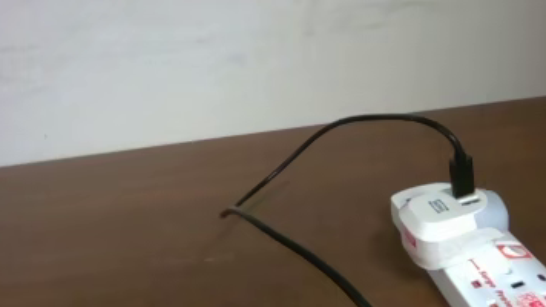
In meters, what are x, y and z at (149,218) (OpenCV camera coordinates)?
(-0.118, 0.064, 0.502)

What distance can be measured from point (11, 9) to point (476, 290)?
572mm

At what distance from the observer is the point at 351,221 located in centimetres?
42.9

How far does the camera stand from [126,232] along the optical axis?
48.8 centimetres

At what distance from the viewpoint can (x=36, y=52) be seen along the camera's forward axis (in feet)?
2.036

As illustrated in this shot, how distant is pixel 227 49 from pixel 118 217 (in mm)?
224

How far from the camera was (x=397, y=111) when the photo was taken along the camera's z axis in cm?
61.0

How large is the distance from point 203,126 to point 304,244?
0.277 metres

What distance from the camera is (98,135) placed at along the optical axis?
2.166 feet

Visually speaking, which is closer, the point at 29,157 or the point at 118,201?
the point at 118,201

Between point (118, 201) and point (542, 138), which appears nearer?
point (542, 138)

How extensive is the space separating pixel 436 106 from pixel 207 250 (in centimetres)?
33.9

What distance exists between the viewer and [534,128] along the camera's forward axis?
0.514 m

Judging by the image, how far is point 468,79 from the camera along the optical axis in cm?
58.3

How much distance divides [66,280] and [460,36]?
18.74 inches

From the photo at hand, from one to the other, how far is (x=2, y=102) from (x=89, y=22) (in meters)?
0.159

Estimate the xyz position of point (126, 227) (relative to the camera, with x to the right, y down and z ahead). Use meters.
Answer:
(-0.138, 0.072, 0.496)

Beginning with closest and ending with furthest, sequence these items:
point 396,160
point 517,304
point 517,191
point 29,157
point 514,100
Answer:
point 517,304 → point 517,191 → point 396,160 → point 514,100 → point 29,157

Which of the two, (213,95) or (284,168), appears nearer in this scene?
(284,168)

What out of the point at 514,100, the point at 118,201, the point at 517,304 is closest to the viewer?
the point at 517,304

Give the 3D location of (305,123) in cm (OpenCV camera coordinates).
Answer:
(4.3, -3.7, 62.8)

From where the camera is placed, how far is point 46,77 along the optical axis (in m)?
0.632

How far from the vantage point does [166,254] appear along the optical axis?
0.443 meters
